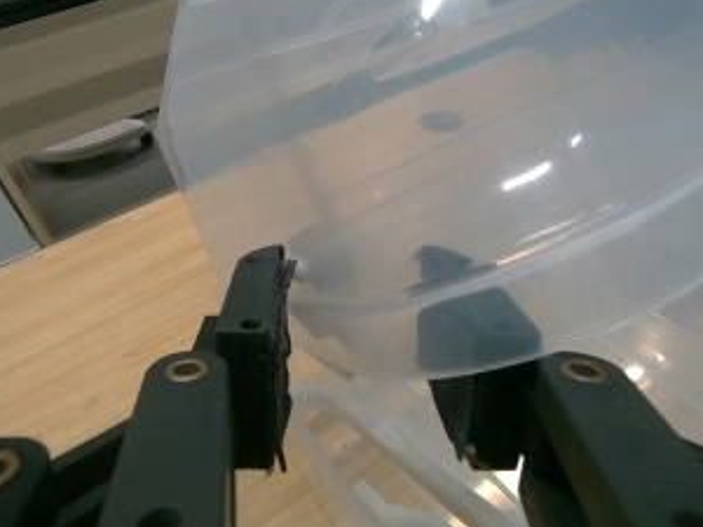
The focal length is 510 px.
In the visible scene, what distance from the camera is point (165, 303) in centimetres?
38.4

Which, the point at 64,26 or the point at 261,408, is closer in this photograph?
the point at 261,408

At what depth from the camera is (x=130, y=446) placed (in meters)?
0.056

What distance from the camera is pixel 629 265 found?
0.079 m

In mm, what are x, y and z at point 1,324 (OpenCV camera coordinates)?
(-280, 49, 380)

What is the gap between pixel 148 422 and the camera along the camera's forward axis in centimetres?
6.0

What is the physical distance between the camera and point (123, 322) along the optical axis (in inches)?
14.62

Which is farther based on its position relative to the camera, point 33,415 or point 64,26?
point 64,26

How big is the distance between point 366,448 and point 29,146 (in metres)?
1.321

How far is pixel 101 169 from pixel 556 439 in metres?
1.983

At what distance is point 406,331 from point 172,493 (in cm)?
4.7

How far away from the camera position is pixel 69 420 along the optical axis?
31.0 cm

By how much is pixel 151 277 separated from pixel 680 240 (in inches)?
15.42

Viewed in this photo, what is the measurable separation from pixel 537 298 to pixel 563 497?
0.028 meters

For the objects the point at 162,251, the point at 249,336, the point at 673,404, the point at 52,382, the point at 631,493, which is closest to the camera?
the point at 631,493

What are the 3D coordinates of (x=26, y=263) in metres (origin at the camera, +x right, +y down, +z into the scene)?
(-0.296, 0.000, 0.435)

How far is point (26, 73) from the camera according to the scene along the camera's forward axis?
1151mm

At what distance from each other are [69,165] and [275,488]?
1934 mm

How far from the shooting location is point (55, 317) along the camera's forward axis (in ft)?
1.250

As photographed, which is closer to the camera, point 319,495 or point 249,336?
point 249,336

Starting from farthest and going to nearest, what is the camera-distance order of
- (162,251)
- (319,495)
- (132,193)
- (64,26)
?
(132,193) > (64,26) > (162,251) > (319,495)

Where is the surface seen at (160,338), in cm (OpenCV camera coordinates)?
(-13.8, 5.4, 35.7)

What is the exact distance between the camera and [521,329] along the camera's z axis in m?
0.080
